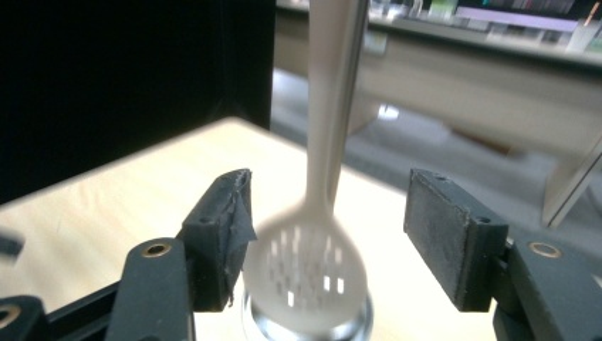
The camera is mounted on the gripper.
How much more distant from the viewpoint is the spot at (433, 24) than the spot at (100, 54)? 0.41m
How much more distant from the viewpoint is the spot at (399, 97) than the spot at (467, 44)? 0.34m
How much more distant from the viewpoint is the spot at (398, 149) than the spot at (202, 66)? 0.50m
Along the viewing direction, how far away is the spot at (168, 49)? 1.36m
